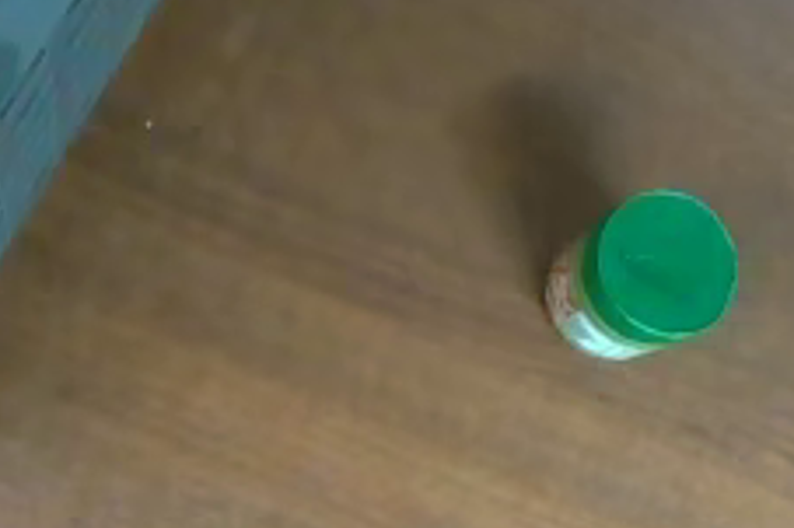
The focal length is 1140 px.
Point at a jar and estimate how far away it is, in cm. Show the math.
Position in the image: (641, 281)
Edges: (609, 214), (673, 342)
Size in pixels = sqrt((673 - 609)^2 + (342 - 214)^2) = 143 px
True size ≈ 6.1 cm
Depth = focal length * true size / size in pixels = 1140 * 6.1 / 143 = 48.6 cm
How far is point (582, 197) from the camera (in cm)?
59.7
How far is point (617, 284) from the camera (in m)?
0.487
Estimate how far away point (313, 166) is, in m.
0.563
